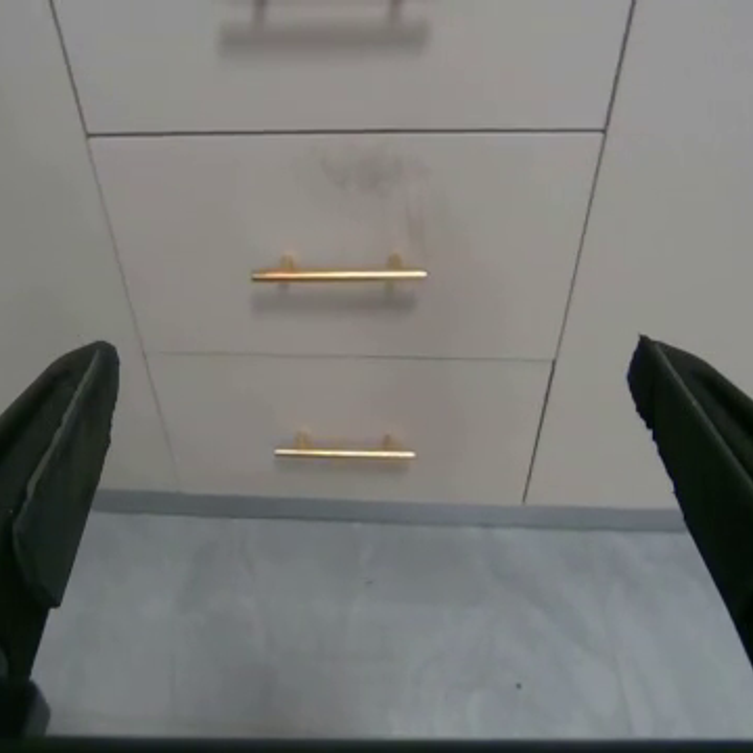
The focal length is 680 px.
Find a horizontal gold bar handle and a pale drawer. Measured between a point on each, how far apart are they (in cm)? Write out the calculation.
Horizontal gold bar handle: pixel (310, 452), depth ~ 70.5 cm
Pale drawer: pixel (452, 408), depth ~ 67.5 cm
Offset across the image ~ 14.9 cm
Depth offset = 70.5 - 67.5 = 3.0 cm
Distance = sqrt(offset across the image**2 + depth offset**2) = sqrt(14.9**2 + 3.0**2) = 15.2 cm
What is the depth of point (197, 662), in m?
0.761
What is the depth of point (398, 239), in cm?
56.3
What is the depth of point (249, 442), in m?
0.738
